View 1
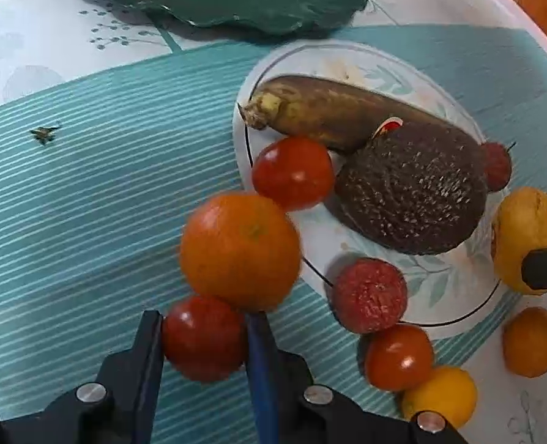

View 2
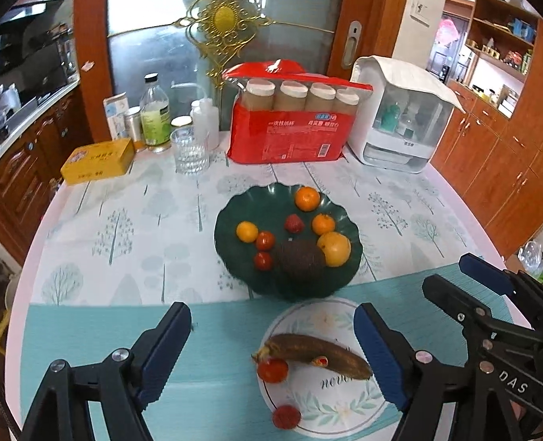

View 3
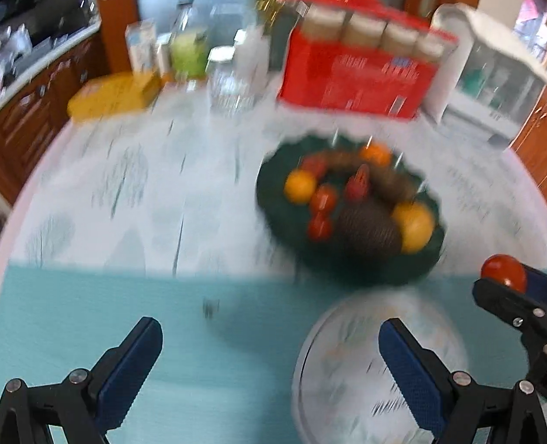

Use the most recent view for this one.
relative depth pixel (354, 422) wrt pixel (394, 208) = -100 mm.
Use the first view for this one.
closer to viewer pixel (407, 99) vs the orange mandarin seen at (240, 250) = The orange mandarin seen at (240, 250).
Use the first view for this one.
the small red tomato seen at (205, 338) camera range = 105 mm.
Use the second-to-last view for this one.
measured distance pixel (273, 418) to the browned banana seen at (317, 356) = 92 mm.
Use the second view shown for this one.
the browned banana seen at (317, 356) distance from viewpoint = 255 mm.
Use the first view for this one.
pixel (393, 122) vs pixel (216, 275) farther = Pixel (393, 122).
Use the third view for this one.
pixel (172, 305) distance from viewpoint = 237 mm.
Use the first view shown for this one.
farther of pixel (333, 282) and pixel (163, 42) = Pixel (163, 42).
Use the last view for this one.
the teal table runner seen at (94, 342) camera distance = 204 mm.
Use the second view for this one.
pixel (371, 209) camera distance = 499 mm.
